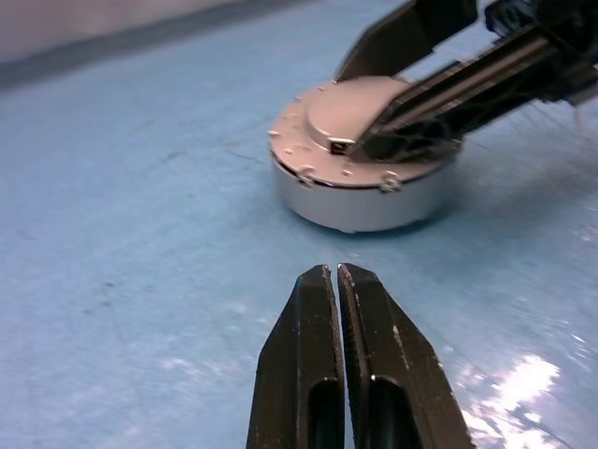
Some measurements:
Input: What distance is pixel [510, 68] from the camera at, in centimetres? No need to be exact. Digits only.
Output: 12
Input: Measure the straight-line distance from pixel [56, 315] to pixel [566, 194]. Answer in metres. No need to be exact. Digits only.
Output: 0.26
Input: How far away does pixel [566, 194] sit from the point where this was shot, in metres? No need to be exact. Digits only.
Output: 0.18
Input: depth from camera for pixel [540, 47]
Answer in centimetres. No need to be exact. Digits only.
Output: 12
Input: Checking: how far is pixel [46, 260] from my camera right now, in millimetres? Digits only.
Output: 200
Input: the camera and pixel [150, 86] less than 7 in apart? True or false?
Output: False
